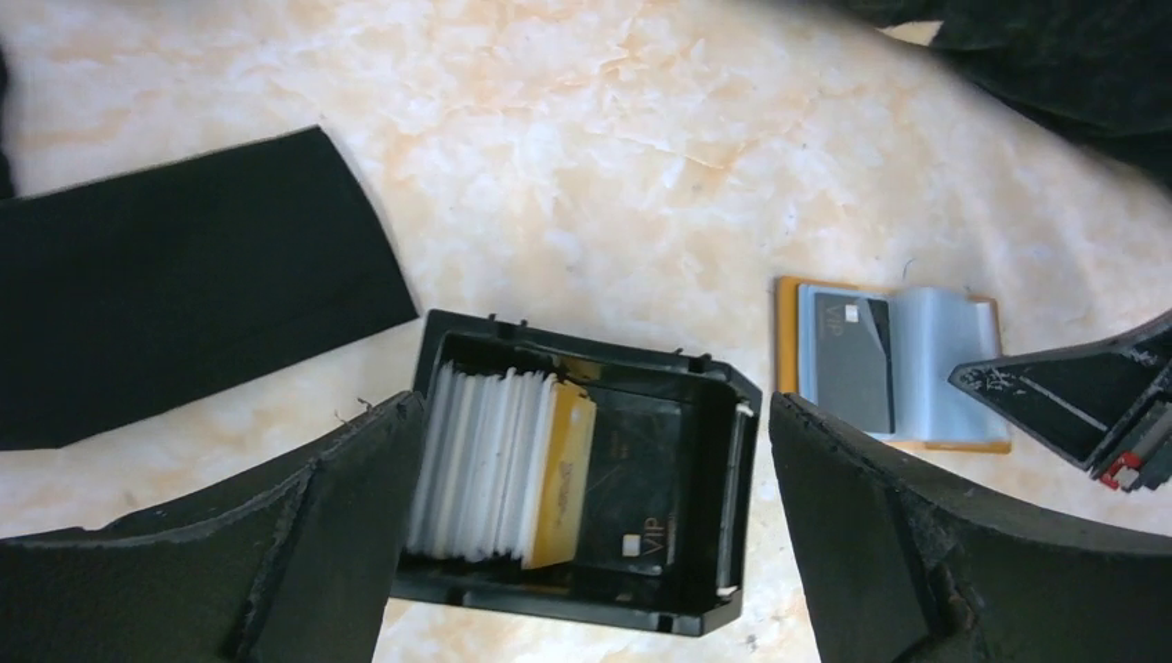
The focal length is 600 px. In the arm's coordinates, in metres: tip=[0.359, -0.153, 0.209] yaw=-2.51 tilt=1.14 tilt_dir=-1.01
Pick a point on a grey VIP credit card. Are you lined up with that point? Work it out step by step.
Grey VIP credit card: at (847, 352)
Where the gripper would land if lowered straight down: (548, 448)
Offset right in the picture ≈ 0.193 m
Offset up in the picture ≈ 0.066 m
Picture right, in the arm's axes = (cos(yaw), sin(yaw)) = (cos(-2.51), sin(-2.51)) = (-0.807, -0.590)
Picture up, in the arm's axes = (-sin(yaw), cos(yaw)) = (0.590, -0.807)
Move = offset right × picture right + offset up × picture up = 0.193 × (-0.807, -0.590) + 0.066 × (0.590, -0.807) = (-0.117, -0.167) m
Target = tip + move = (0.359, -0.153) + (-0.117, -0.167) = (0.242, -0.320) m
Length of the move = √((-0.117)² + (-0.167)²) = 0.204 m
Lined up (within 0.02 m)? 0.204 ≥ 0.02, so no
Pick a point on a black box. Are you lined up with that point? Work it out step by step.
Black box: at (586, 359)
Where the gripper would land if lowered straight down: (548, 448)
Offset right in the picture ≈ 0.015 m
Offset up in the picture ≈ 0.039 m
Picture right, in the arm's axes = (cos(yaw), sin(yaw)) = (cos(-2.51), sin(-2.51)) = (-0.807, -0.590)
Picture up, in the arm's axes = (-sin(yaw), cos(yaw)) = (0.590, -0.807)
Move = offset right × picture right + offset up × picture up = 0.015 × (-0.807, -0.590) + 0.039 × (0.590, -0.807) = (0.011, -0.040) m
Target = tip + move = (0.359, -0.153) + (0.011, -0.040) = (0.370, -0.193) m
Length of the move = √(0.011² + (-0.040)²) = 0.041 m
Lined up (within 0.02 m)? 0.041 ≥ 0.02, so no
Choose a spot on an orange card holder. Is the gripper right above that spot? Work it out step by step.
Orange card holder: at (885, 362)
Where the gripper would land if lowered straight down: (548, 448)
Offset right in the picture ≈ 0.219 m
Offset up in the picture ≈ 0.061 m
Picture right, in the arm's axes = (cos(yaw), sin(yaw)) = (cos(-2.51), sin(-2.51)) = (-0.807, -0.590)
Picture up, in the arm's axes = (-sin(yaw), cos(yaw)) = (0.590, -0.807)
Move = offset right × picture right + offset up × picture up = 0.219 × (-0.807, -0.590) + 0.061 × (0.590, -0.807) = (-0.141, -0.178) m
Target = tip + move = (0.359, -0.153) + (-0.141, -0.178) = (0.218, -0.331) m
Length of the move = √((-0.141)² + (-0.178)²) = 0.227 m
Lined up (within 0.02 m)? 0.227 ≥ 0.02, so no
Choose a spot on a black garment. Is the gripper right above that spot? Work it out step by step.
Black garment: at (166, 276)
Where the gripper would land if lowered straight down: (548, 448)
Offset right in the picture ≈ -0.194 m
Offset up in the picture ≈ 0.084 m
Picture right, in the arm's axes = (cos(yaw), sin(yaw)) = (cos(-2.51), sin(-2.51)) = (-0.807, -0.590)
Picture up, in the arm's axes = (-sin(yaw), cos(yaw)) = (0.590, -0.807)
Move = offset right × picture right + offset up × picture up = -0.194 × (-0.807, -0.590) + 0.084 × (0.590, -0.807) = (0.206, 0.047) m
Target = tip + move = (0.359, -0.153) + (0.206, 0.047) = (0.565, -0.106) m
Length of the move = √(0.206² + 0.047²) = 0.211 m
Lined up (within 0.02 m)? 0.211 ≥ 0.02, so no
